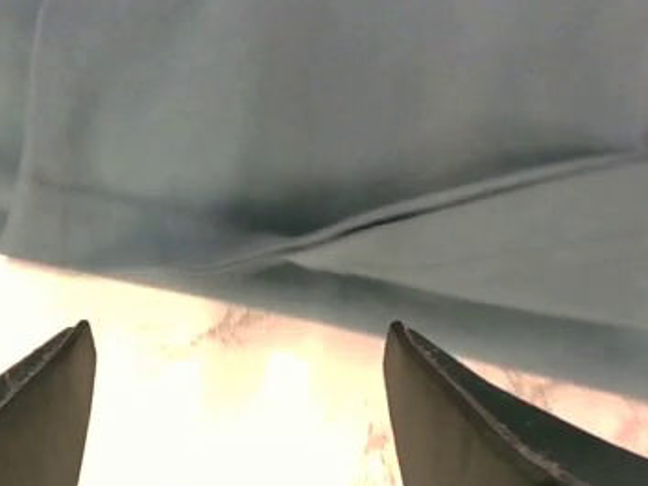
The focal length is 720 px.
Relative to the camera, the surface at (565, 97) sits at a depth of 21 centimetres.
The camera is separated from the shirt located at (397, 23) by 20 centimetres.
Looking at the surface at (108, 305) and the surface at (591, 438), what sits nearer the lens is the surface at (591, 438).
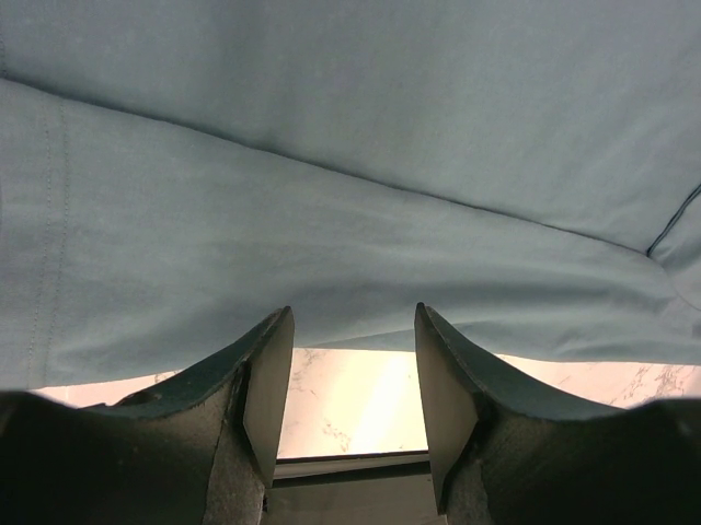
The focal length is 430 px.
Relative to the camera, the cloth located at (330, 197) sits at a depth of 23 centimetres.
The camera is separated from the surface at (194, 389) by 8 centimetres.
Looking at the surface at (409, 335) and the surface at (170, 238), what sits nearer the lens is the surface at (170, 238).
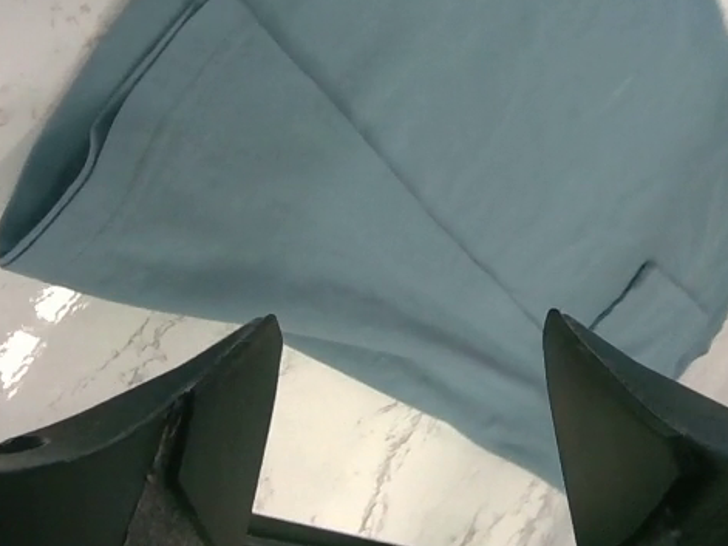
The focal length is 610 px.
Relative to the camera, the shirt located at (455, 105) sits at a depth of 34 centimetres.
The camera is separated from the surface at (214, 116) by 27 centimetres.
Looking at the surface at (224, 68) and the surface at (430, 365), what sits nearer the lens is the surface at (224, 68).
